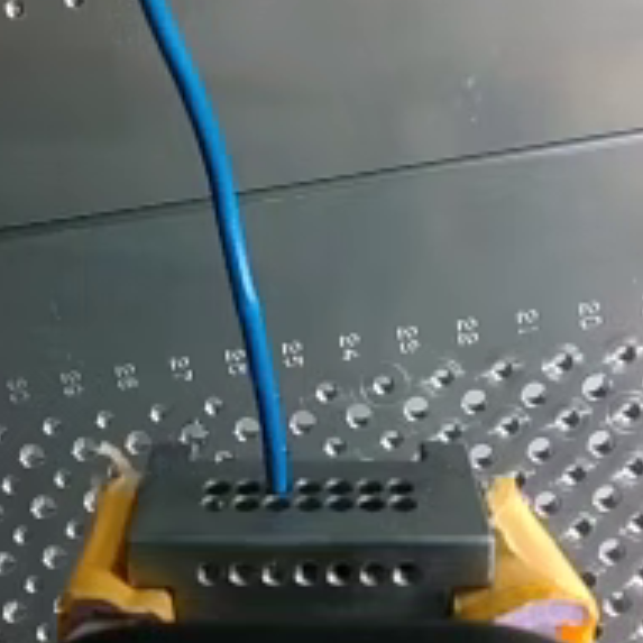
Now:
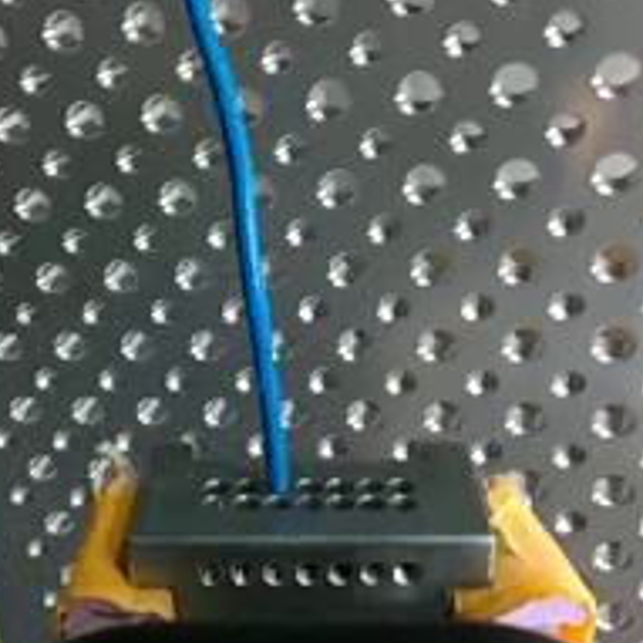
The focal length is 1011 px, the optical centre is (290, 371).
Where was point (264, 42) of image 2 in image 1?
[27, 575]
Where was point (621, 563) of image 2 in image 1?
out of view
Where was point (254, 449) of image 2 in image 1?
out of view
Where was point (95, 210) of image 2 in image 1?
out of view
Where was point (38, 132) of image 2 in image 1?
out of view
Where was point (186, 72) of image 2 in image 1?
out of view
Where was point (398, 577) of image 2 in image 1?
moved
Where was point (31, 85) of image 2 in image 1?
out of view
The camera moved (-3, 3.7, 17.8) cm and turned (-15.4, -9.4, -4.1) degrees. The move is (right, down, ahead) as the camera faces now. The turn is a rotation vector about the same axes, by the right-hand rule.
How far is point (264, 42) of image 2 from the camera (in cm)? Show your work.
In image 1: (27, 575)
Lens distortion: small
Without the rotation = (27, 575) rotated by (15.4, 9.4, 4.1) degrees = (198, 286)
Shift in y = 286 - 42 = 244 px
Pixels from centre = 286 - 371 = -85 px
Depth = (focal length * move down - pixels from centre * move ahead) / shift = (1011 * 3.7 - (-85) * 17.8) / 244 = (3740.7 - (-1513)) / 244 = 5253.7 / 244 = 21.5 cm
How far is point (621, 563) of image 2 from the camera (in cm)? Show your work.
In image 1: out of view, so can't triangulate
Depth: about 26.2 cm
